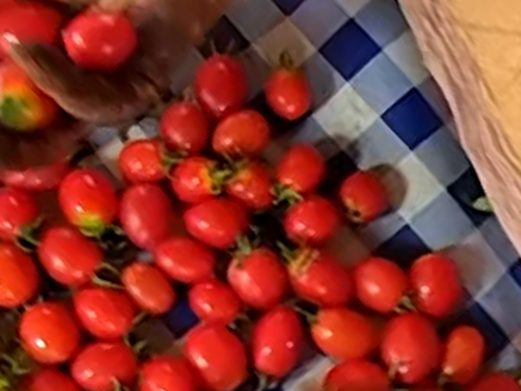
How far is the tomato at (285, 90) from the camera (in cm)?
46.1
